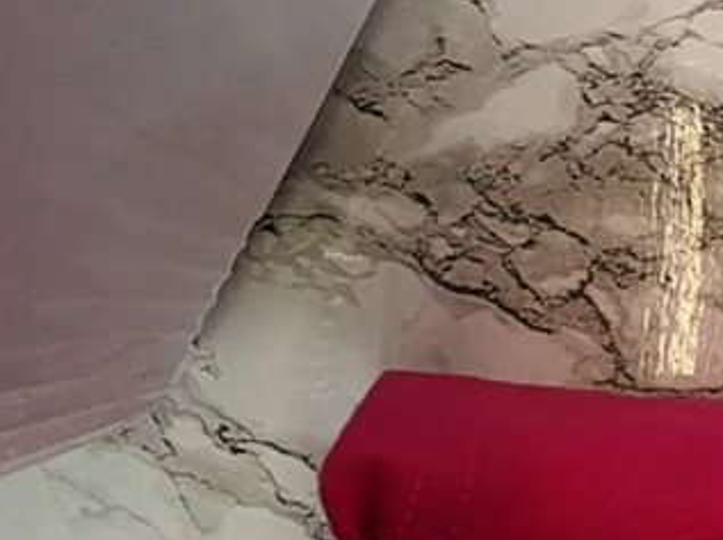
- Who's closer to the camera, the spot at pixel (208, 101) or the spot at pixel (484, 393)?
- the spot at pixel (208, 101)
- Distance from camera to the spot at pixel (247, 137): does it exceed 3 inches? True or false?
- true
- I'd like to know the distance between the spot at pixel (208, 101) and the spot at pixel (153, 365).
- 2.8 inches
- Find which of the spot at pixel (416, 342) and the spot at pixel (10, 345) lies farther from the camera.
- the spot at pixel (416, 342)
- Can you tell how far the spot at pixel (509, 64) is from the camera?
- 7.4 inches
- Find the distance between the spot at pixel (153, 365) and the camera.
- 6.7 inches
